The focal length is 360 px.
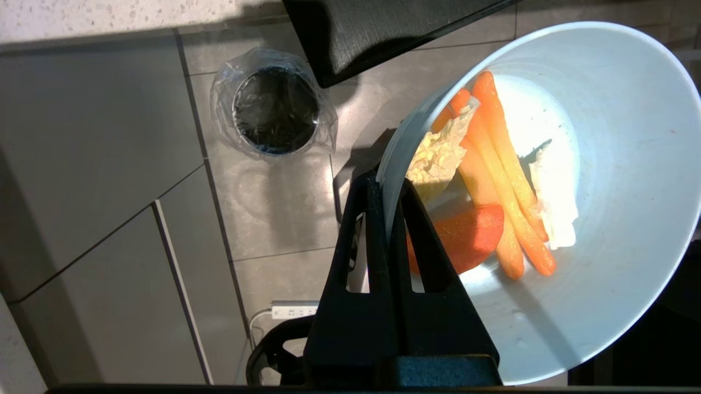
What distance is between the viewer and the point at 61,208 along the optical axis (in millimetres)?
439

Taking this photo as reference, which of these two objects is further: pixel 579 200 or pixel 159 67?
pixel 159 67

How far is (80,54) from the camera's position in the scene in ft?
1.666

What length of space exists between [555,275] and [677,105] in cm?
7.5

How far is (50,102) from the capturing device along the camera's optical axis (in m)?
0.439

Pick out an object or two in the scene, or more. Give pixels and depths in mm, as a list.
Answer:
- small round glossy bowl (602, 180): 145 mm

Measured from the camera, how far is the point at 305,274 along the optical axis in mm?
1241

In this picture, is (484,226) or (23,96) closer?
(484,226)

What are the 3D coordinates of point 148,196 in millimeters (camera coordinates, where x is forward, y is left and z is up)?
(656, 371, 10)

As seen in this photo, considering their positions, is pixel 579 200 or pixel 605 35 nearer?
pixel 605 35

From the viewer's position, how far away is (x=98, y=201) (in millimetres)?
510

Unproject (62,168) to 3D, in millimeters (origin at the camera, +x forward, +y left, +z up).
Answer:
(447, 363, 43)

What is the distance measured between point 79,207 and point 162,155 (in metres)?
0.283

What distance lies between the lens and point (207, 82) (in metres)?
0.995

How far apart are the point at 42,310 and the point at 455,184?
475 mm

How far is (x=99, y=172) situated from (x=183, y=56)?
0.567m

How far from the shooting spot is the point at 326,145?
2.836 ft

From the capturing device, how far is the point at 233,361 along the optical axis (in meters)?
1.013
